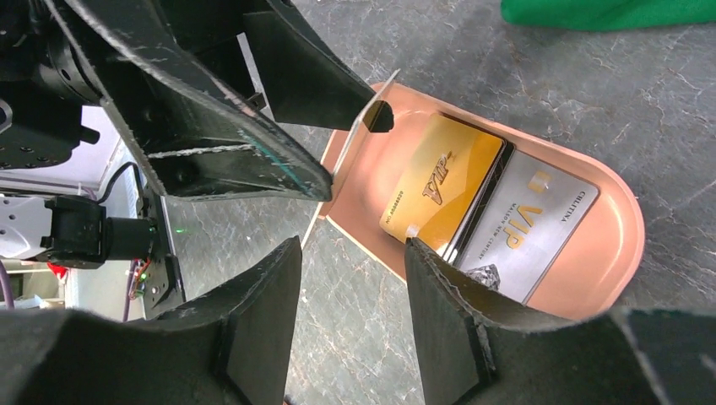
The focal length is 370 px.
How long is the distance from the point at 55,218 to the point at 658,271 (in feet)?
1.884

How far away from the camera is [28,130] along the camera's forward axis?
0.213 metres

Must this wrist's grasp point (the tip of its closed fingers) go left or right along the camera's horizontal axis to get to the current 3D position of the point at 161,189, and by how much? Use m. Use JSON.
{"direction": "left", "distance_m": 0.085}

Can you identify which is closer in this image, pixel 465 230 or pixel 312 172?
pixel 312 172

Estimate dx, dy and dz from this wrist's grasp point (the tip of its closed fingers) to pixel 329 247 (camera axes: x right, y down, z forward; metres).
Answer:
(-0.021, 0.021, 0.162)

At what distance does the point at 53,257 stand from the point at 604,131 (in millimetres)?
571

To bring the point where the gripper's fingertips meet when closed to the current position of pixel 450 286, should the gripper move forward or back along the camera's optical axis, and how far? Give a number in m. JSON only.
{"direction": "back", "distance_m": 0.058}

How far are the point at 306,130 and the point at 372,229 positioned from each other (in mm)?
139

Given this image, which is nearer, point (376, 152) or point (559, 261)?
point (559, 261)

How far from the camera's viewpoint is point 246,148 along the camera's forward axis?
0.471 feet

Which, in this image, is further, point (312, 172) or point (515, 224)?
point (515, 224)

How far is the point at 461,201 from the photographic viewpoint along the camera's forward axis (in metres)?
0.220

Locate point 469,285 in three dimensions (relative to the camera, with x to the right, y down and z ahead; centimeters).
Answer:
(2.9, 2.1, 9.3)

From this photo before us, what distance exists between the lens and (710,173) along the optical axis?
159 mm

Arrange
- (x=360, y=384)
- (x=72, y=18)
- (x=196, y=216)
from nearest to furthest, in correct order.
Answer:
1. (x=72, y=18)
2. (x=360, y=384)
3. (x=196, y=216)

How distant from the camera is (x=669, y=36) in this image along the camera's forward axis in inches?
6.86

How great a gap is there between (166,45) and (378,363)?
235mm

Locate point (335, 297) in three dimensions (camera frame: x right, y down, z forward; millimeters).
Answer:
(-17, 77, 300)

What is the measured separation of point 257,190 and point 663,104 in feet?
0.637

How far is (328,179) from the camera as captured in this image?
0.456 ft

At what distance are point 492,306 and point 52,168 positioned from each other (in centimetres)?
91.6

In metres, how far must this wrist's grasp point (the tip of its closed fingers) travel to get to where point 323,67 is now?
0.088

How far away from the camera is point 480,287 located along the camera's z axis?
93 mm

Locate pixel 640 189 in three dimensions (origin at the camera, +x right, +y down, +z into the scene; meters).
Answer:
(0.137, -0.007, 0.175)

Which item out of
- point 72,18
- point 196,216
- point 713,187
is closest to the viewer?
point 72,18

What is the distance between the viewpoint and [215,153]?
6.09 inches

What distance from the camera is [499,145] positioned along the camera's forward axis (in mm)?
209
